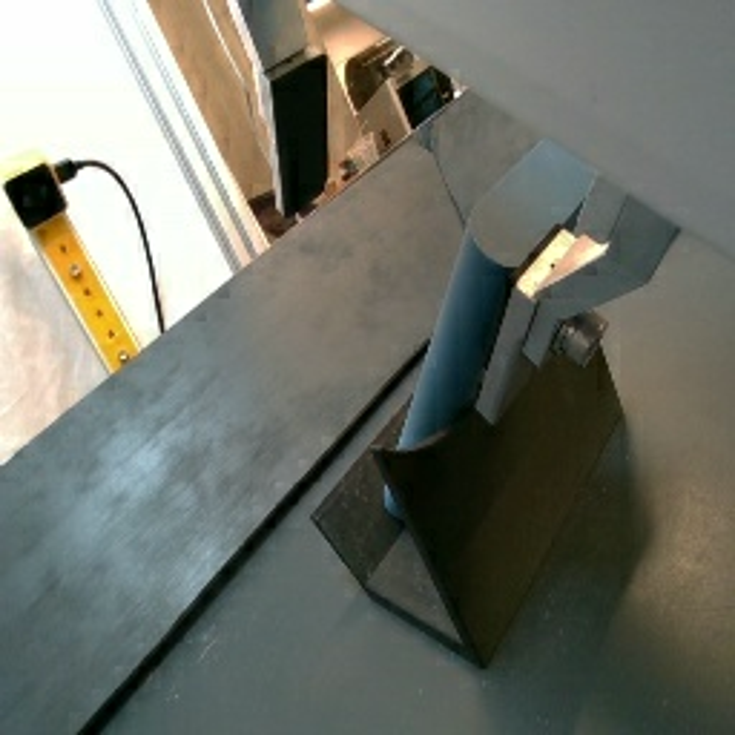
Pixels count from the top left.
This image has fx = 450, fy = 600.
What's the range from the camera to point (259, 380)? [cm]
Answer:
42.0 cm
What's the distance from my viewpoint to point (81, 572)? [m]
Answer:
0.334 m
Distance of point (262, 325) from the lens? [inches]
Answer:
17.9 in
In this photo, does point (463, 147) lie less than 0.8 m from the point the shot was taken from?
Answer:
Yes
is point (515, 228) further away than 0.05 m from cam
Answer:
Yes
